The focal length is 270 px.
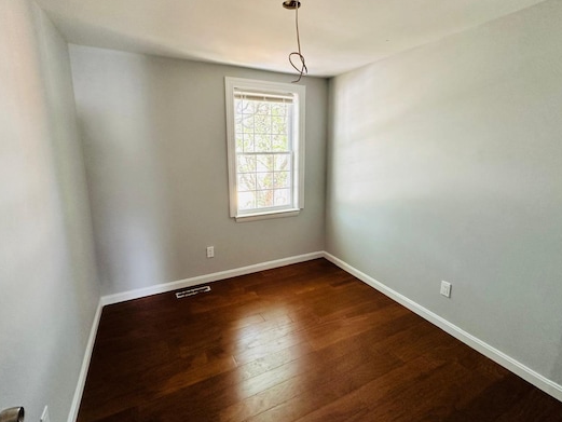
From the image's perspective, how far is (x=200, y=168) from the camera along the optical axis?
2.77 meters

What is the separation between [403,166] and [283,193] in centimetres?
145

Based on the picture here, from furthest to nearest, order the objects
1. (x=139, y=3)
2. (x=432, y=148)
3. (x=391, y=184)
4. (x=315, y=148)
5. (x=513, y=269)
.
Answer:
(x=315, y=148) → (x=391, y=184) → (x=432, y=148) → (x=513, y=269) → (x=139, y=3)

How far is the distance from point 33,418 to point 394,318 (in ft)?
7.74

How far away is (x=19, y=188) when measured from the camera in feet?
3.63

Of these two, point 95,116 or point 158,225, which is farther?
point 158,225

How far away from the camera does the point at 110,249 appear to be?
101 inches

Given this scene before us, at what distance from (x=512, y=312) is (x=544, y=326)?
0.53ft

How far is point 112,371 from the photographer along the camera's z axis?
6.16 ft

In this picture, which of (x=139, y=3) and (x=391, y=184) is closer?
(x=139, y=3)

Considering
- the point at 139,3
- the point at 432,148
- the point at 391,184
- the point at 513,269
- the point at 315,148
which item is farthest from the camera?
the point at 315,148

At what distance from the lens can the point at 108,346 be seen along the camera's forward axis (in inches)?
82.6

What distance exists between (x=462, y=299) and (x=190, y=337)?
2.13 metres

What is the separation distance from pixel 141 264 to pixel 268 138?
6.15 feet

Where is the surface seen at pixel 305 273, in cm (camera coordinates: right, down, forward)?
(30, 73, 327)

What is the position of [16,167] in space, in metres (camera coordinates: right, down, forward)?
(-1.06, -0.18, 1.10)

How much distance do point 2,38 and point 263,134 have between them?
7.28 ft

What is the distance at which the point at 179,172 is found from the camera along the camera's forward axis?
269 cm

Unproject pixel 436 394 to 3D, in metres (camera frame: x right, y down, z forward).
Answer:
(0.94, 1.10, 1.69)

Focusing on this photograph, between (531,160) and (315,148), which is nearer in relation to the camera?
(531,160)

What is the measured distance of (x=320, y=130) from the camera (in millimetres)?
3328

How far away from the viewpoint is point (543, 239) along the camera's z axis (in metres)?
1.64

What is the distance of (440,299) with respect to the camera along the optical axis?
7.49 feet
